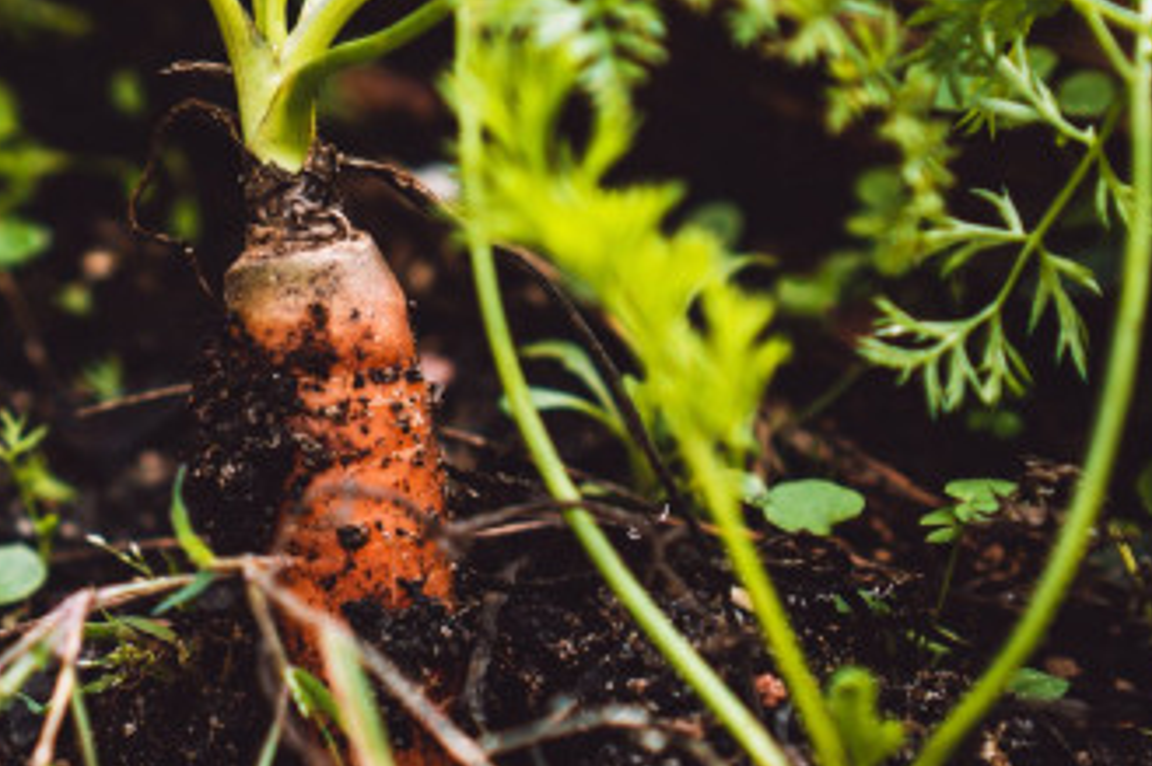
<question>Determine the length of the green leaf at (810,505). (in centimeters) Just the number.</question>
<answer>1.7</answer>
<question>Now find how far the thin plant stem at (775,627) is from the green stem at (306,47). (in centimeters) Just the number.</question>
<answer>11.2</answer>
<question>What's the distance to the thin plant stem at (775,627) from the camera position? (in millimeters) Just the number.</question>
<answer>191</answer>
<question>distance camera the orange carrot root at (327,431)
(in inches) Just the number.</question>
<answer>9.4</answer>
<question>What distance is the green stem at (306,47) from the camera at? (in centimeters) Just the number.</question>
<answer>23.5</answer>
